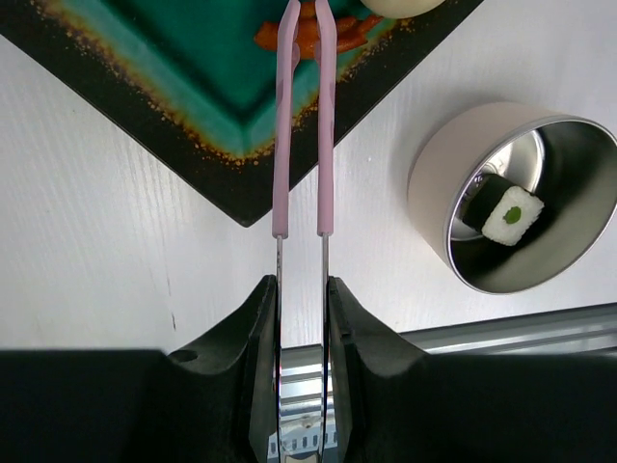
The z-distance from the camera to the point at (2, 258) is 0.237 m.
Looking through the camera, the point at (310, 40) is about 0.191 m away.
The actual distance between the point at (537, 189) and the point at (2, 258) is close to 0.372 m.
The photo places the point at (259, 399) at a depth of 0.073 m.
